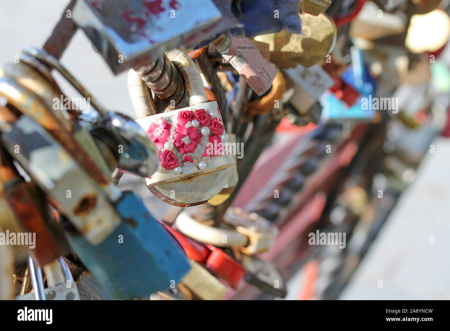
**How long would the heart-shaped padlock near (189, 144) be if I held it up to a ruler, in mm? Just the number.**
76

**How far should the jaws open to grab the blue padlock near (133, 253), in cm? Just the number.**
5.2

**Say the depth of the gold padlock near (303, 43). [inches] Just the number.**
16.6

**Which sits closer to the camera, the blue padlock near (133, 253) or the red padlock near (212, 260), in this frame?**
blue padlock

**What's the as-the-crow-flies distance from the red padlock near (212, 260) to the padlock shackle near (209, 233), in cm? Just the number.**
1.8

